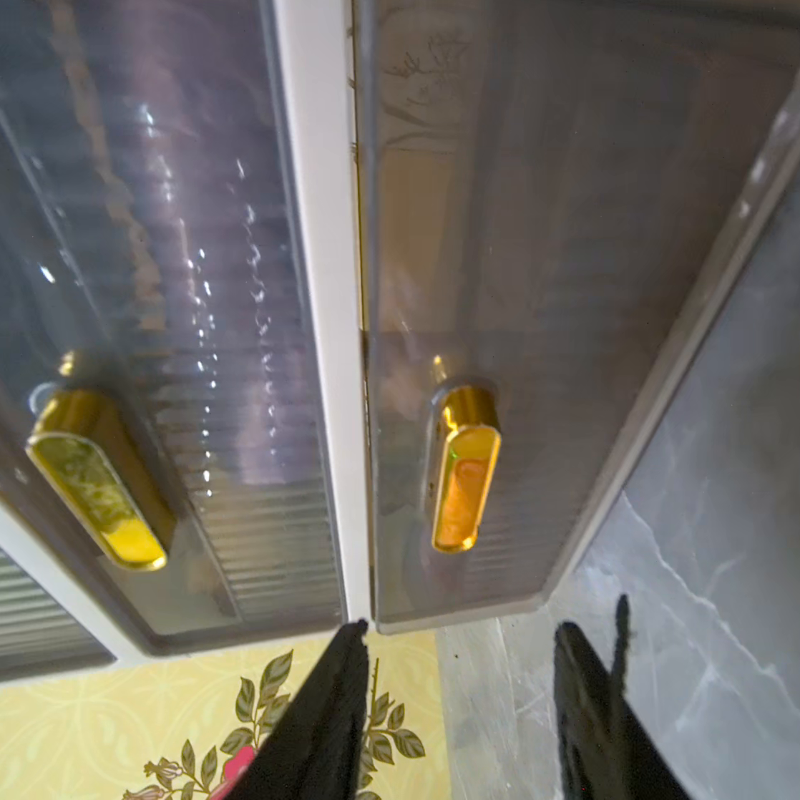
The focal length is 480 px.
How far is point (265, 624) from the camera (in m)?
0.166
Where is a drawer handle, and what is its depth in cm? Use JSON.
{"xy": [81, 449], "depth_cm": 9.2}
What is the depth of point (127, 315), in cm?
8.6
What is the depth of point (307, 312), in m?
0.090
